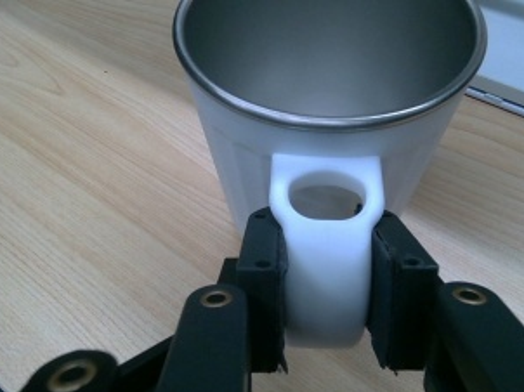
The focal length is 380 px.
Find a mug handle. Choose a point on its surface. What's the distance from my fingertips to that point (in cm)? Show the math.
Where the fingertips would meet: pixel (317, 229), depth ≈ 11.2 cm
Mug handle: pixel (327, 243), depth ≈ 7.9 cm
Ahead = object depth − fingertip depth = 7.9 − 11.2 = -3.3 cm
Right of the fingertips ≈ -0.1 cm
Down from the fingertips ≈ 0.1 cm
Total distance = √(ahead² + right² + down²) = √((-3.3)² + (-0.1)² + 0.1²) = 3.3 cm
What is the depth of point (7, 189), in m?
0.20
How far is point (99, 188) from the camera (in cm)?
19.9
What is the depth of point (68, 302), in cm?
16.8
